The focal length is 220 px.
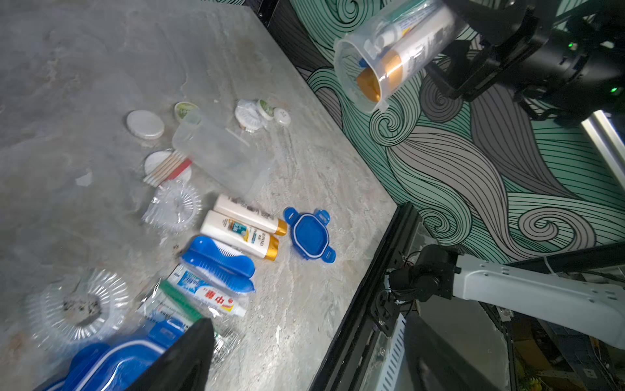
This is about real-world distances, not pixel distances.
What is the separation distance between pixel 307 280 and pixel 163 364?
33.6 cm

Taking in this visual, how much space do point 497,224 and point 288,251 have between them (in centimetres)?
61.3

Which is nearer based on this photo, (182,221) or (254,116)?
(182,221)

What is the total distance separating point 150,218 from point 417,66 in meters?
0.361

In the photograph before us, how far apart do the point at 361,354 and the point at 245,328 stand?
0.723ft

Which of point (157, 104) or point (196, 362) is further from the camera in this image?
point (157, 104)

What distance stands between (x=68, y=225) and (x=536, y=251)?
963 mm

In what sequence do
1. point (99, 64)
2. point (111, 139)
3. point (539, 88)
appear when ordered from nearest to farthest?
point (539, 88), point (111, 139), point (99, 64)

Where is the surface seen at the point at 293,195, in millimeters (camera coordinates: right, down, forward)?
(-30, -8, 450)

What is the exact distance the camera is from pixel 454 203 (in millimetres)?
654

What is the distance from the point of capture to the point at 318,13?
24.64 inches

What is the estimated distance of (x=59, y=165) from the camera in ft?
0.857

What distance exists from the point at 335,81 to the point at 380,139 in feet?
0.719

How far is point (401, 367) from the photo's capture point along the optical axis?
42.7cm

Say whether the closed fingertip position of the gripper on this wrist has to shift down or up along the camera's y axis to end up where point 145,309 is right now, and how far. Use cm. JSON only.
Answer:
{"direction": "down", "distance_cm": 7.0}

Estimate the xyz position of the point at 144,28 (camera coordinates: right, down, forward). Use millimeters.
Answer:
(-300, -294, 403)

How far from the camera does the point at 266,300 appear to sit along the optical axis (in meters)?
0.336

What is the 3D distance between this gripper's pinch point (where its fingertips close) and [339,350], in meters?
0.341

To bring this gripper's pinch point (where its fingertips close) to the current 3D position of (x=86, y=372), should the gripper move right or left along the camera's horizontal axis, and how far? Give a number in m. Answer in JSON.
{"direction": "left", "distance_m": 0.202}

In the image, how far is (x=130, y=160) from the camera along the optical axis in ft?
1.005

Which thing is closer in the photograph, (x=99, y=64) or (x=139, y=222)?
(x=139, y=222)

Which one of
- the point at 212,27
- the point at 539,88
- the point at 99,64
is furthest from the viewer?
the point at 212,27

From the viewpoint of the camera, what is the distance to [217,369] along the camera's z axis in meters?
0.271

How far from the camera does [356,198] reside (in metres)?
0.565

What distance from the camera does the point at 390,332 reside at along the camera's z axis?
435mm

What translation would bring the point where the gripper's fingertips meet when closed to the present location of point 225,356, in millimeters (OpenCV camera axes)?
(-105, 137, 183)

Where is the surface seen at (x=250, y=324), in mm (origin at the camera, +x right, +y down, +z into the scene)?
(-81, 166, 311)
